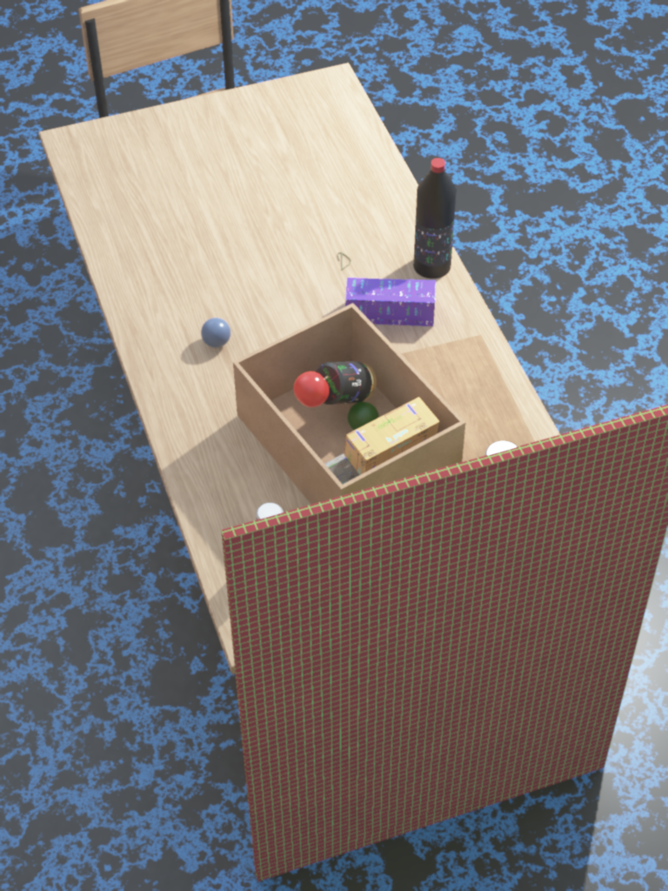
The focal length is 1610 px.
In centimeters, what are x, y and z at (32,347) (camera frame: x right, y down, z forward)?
(-86.1, -28.0, 461.2)

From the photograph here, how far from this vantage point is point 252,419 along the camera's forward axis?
3.388m

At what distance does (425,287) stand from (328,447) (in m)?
0.461

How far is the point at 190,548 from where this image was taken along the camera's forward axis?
3244mm

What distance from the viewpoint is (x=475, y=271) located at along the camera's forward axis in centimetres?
479.6

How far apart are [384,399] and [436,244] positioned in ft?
1.328

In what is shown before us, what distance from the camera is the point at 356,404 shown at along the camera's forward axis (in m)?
3.398

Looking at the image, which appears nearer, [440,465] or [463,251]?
[440,465]

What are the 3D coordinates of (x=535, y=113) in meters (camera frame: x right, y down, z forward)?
(0.656, -1.080, 5.255)

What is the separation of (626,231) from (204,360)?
1837mm

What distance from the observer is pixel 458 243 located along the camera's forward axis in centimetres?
487.4

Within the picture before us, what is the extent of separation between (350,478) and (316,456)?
0.126 meters

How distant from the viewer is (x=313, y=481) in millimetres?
3237

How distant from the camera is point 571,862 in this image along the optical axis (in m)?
3.614

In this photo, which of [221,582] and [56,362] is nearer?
[221,582]

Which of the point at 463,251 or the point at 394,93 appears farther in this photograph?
the point at 394,93

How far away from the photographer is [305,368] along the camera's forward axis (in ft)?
11.418
